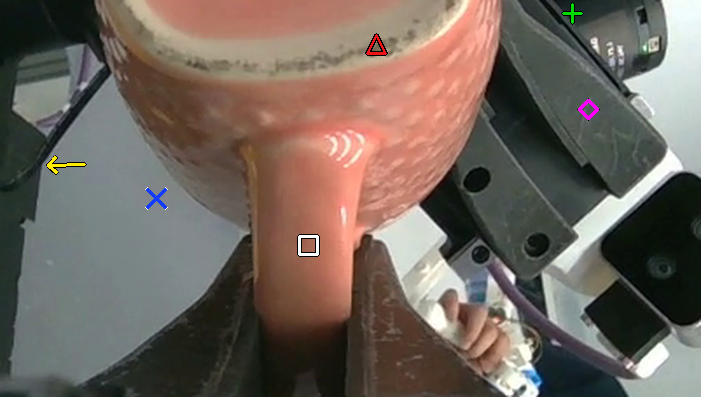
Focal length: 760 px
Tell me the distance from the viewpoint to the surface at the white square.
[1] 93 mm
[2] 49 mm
1
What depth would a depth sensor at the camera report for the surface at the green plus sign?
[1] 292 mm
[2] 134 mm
1
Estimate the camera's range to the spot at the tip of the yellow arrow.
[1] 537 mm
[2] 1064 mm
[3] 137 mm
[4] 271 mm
1
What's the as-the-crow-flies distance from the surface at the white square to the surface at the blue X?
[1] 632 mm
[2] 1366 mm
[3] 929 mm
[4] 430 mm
1
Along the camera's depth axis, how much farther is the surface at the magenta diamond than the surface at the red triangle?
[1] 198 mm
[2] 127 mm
2
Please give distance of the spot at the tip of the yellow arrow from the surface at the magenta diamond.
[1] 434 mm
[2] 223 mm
1
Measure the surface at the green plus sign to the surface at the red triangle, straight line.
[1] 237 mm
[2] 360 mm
1
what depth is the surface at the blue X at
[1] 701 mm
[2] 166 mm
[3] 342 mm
1
